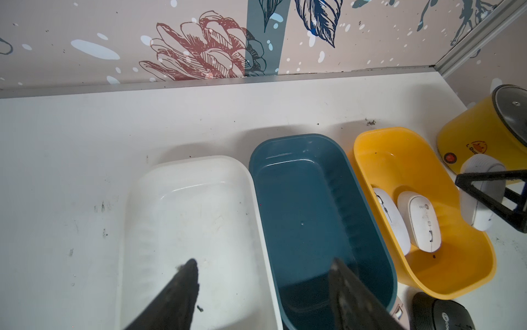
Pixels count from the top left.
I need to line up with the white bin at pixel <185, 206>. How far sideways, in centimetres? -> left 12.1
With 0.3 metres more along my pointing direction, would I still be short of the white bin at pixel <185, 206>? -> no
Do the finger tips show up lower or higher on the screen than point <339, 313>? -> higher
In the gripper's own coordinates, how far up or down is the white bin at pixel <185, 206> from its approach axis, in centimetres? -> down 10.2
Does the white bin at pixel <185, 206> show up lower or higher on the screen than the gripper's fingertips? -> higher
